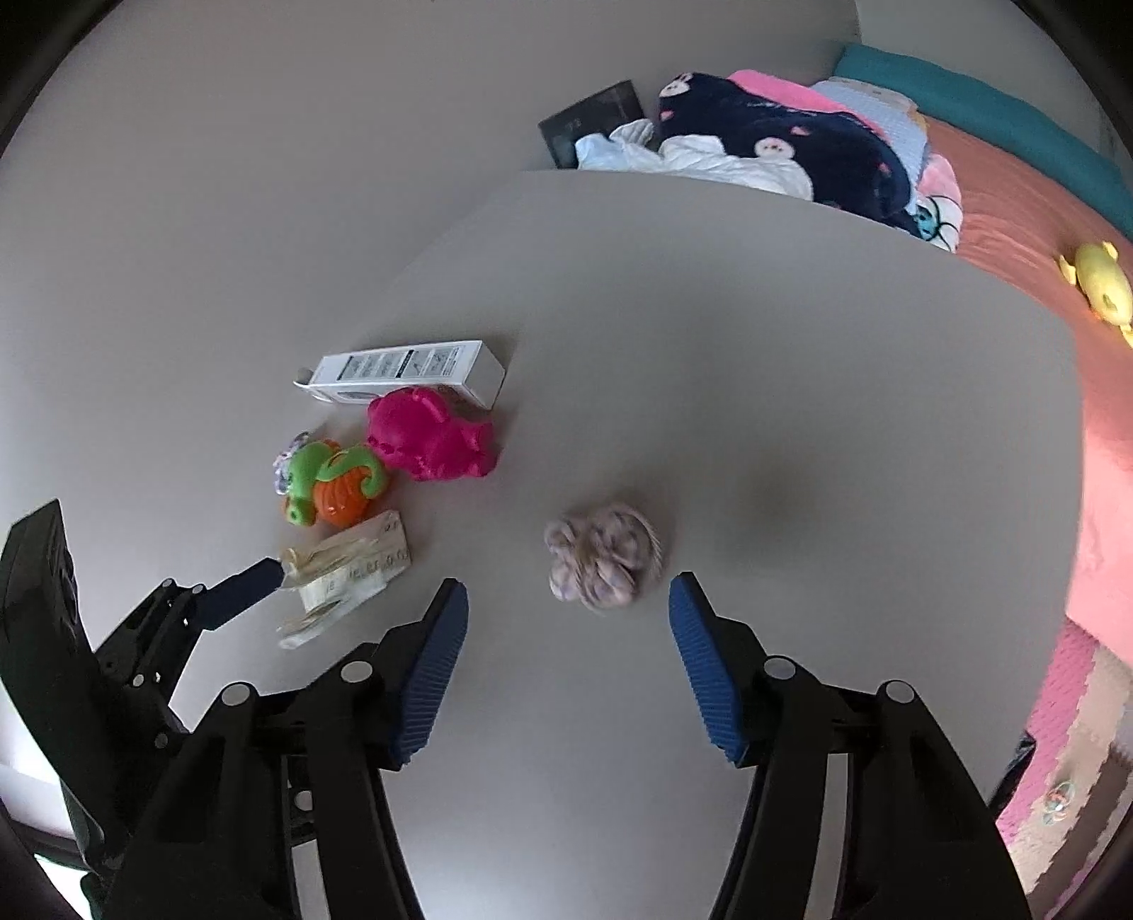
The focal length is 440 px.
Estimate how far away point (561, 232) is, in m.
0.280
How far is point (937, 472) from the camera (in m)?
0.130
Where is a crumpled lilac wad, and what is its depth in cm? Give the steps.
Pixel: (600, 556)
Edges: (550, 566), (661, 548)
Apparent span = √((661 − 550)² + (566 − 548)²) = 112 px
Physical span ≈ 4.3 cm
Depth = focal length × physical span / apparent span = 440 × 4.3 / 112 = 16.9 cm
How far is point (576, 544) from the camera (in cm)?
15.9
